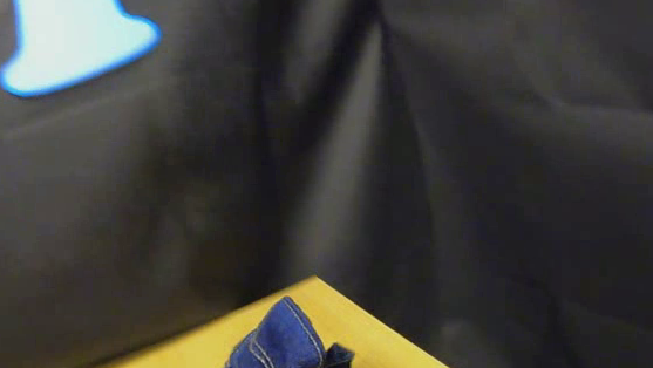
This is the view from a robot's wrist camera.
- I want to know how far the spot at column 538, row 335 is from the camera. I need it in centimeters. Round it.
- 57 cm
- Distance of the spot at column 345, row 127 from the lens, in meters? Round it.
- 0.55 m
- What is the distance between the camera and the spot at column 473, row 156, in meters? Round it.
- 0.55 m
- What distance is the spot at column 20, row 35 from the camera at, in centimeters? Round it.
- 24 cm
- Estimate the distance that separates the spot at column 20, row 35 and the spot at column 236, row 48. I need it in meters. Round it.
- 0.24 m
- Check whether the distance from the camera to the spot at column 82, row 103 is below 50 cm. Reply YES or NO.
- YES
